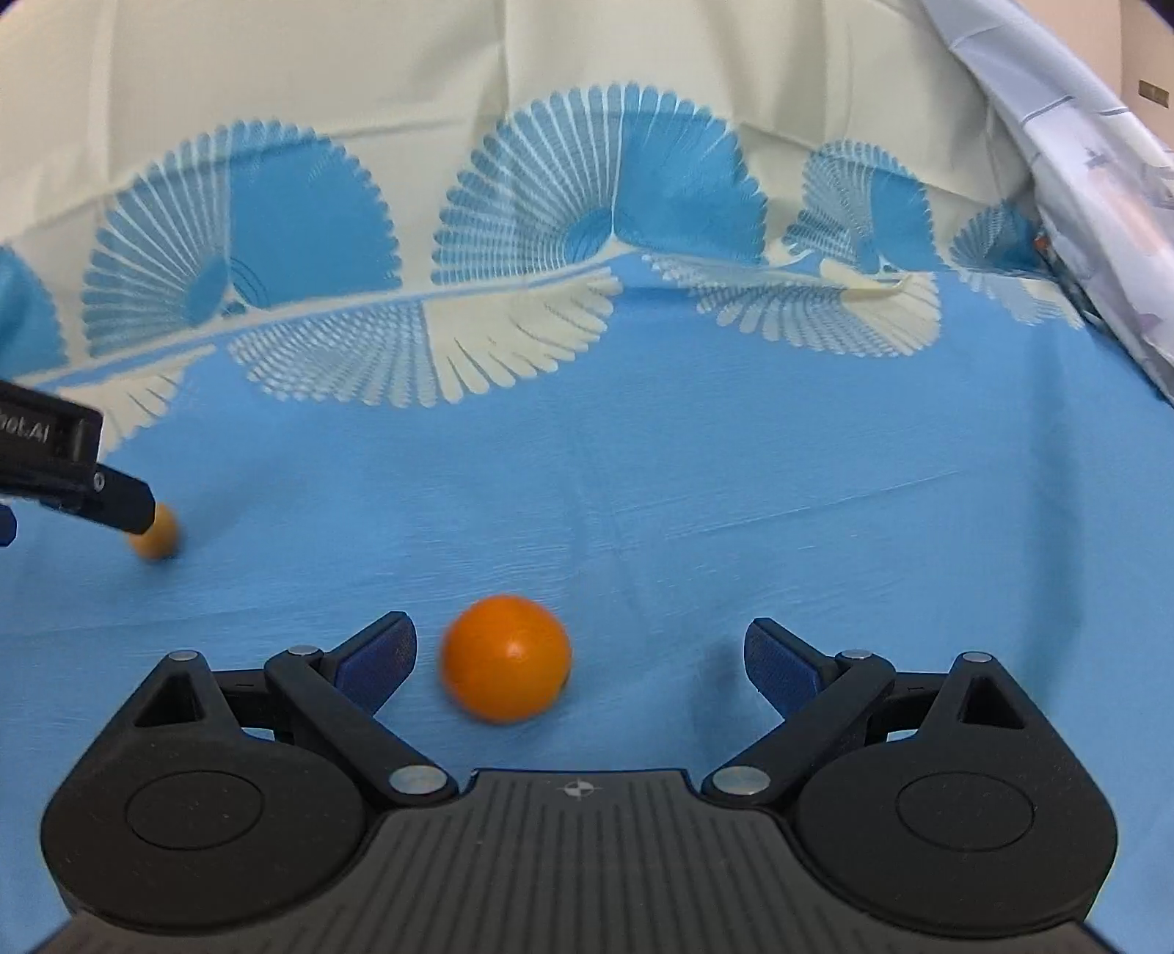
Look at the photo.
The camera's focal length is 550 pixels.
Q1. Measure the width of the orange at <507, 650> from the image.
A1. Approx. 3.5 cm

